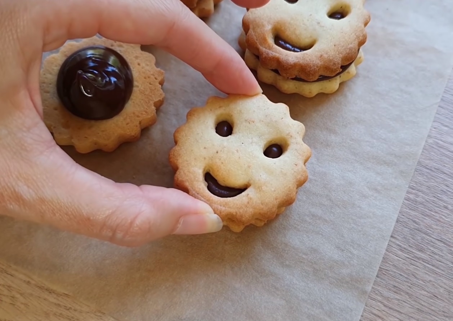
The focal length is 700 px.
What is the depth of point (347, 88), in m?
0.269
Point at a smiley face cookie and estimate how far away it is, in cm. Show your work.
Location: (241, 158)
Opposite edges: (175, 133), (305, 181)
Apparent size = √((305 − 175)² + (181 − 133)²) = 139 px
Real size ≈ 4.8 cm
Distance from the camera = focal length × real size / apparent size = 700 × 4.8 / 139 = 24.2 cm
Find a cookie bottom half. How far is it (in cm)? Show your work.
Location: (112, 126)
Opposite edges: (43, 117), (163, 84)
Apparent size = √((163 − 43)² + (117 − 84)²) = 124 px
Real size ≈ 4.5 cm
Distance from the camera = focal length × real size / apparent size = 700 × 4.5 / 124 = 25.4 cm
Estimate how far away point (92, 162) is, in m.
0.252
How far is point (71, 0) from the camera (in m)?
0.214
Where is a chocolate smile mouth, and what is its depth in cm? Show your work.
Location: (221, 188)
Opposite edges: (204, 180), (238, 194)
Apparent size = √((238 − 204)² + (194 − 180)²) = 37 px
Real size ≈ 1.3 cm
Distance from the camera = focal length × real size / apparent size = 700 × 1.3 / 37 = 24.6 cm
